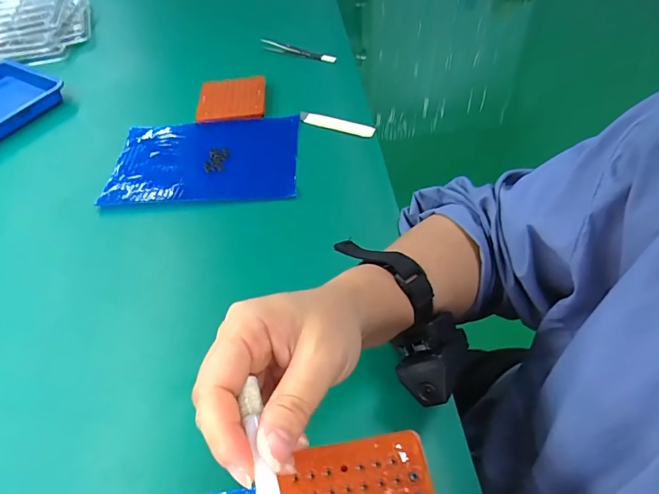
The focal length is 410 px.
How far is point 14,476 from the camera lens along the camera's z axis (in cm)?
29.0

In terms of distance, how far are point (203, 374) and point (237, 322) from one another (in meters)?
0.03

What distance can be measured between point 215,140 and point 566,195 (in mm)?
388

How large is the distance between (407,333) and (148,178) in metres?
0.36

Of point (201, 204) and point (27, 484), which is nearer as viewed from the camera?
point (27, 484)

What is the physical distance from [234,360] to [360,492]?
0.324ft

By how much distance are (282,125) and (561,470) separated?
1.461 ft

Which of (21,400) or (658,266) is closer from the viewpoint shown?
(658,266)

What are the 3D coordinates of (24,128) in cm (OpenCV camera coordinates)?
(-42.5, -16.5, 56.3)

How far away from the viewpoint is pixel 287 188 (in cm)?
49.0

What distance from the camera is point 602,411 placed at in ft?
0.74

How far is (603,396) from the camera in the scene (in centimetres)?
22.6

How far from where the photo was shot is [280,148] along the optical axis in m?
0.51

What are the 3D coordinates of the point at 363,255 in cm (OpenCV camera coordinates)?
(2.3, 0.6, 28.6)

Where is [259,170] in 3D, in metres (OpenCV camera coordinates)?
(-0.084, -0.092, 0.494)

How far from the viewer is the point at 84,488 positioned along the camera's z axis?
0.28 metres

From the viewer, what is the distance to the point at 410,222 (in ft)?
1.32

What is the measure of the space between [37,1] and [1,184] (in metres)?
0.44

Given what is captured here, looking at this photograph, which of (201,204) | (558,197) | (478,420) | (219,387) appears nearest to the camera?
(219,387)

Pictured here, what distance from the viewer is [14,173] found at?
1.699 feet

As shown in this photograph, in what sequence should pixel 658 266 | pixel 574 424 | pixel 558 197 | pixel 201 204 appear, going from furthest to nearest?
pixel 201 204 > pixel 558 197 > pixel 574 424 > pixel 658 266

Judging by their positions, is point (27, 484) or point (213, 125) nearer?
point (27, 484)

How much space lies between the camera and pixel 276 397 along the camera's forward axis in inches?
6.85
